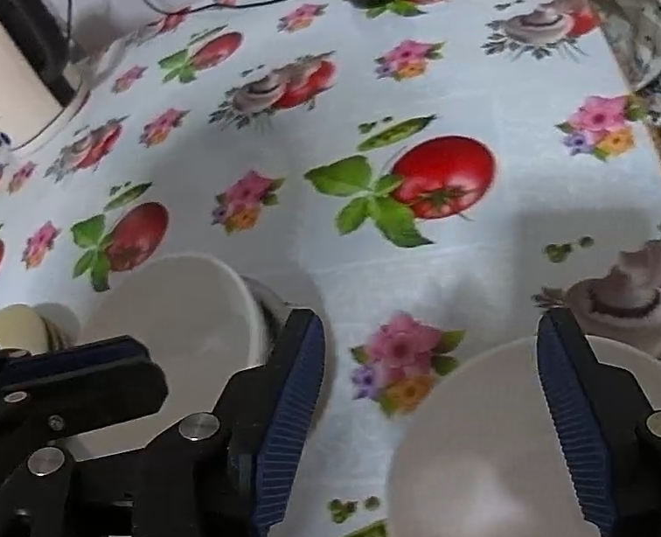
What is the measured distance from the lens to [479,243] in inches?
11.11

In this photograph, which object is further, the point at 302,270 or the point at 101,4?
the point at 101,4

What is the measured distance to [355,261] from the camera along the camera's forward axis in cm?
31.1

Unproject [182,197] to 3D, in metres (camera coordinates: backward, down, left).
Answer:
(-0.417, -0.053, 0.119)

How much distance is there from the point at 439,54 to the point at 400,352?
0.246 meters

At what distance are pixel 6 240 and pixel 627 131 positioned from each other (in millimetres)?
588

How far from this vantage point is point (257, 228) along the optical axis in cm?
36.1

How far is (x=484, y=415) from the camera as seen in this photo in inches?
6.97

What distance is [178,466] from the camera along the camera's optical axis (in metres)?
0.078

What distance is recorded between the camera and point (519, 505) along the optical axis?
15.9 centimetres

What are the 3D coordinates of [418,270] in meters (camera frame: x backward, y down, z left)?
(-0.290, 0.001, -0.047)

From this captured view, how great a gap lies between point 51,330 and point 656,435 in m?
0.390

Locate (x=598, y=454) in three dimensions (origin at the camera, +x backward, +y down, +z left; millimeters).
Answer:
(-74, 31, -40)

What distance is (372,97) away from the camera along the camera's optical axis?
391 mm

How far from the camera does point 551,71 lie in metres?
0.331

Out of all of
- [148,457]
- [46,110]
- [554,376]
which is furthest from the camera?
[46,110]

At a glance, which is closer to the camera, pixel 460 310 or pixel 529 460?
pixel 529 460

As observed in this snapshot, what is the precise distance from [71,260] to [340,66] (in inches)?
11.41

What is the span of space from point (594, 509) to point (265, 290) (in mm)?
266

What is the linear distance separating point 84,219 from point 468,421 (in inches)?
16.07

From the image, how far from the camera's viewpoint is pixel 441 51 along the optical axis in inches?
15.40

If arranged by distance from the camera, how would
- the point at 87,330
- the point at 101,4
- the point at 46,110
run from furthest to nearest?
the point at 101,4 > the point at 46,110 > the point at 87,330

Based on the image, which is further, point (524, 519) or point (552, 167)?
point (552, 167)
